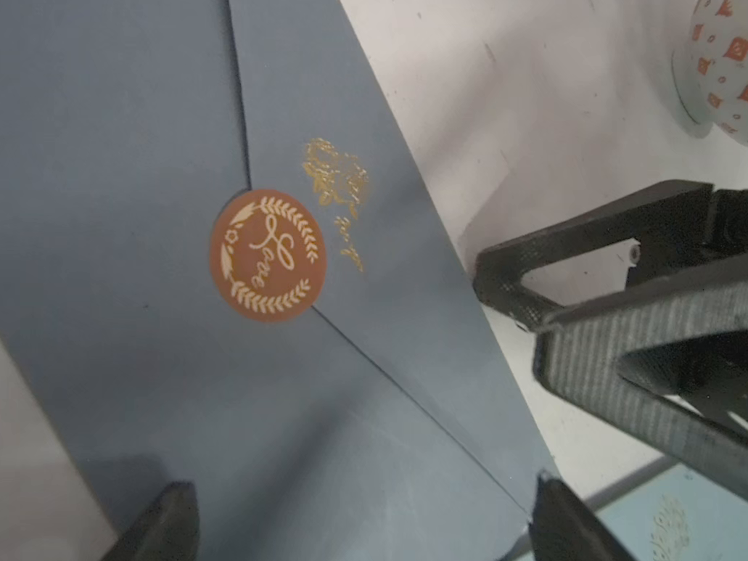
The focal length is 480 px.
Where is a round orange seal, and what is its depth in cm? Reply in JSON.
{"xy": [267, 255], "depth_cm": 12.3}
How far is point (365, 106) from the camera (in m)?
0.150
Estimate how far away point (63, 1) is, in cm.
10.7
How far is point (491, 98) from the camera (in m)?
0.187
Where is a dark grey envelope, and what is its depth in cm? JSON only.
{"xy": [55, 49], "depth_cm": 10.4}
